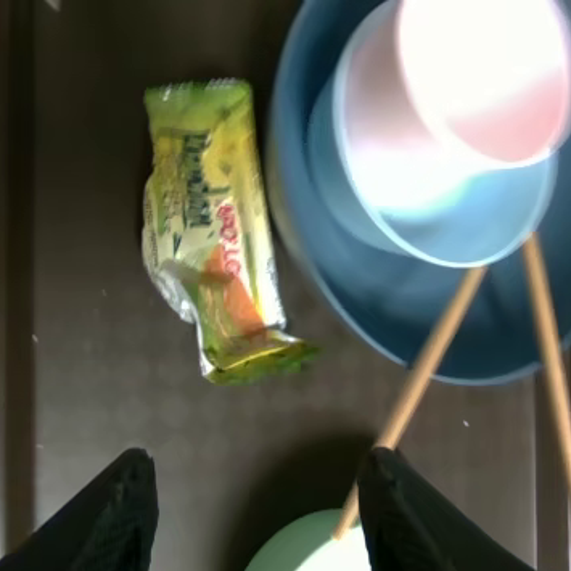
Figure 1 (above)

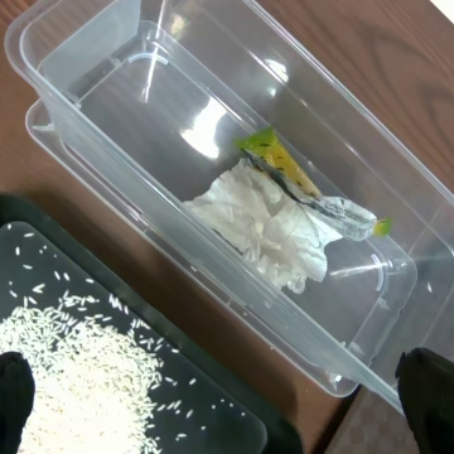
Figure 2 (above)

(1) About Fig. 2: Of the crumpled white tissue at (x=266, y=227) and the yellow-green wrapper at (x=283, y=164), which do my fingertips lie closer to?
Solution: the crumpled white tissue
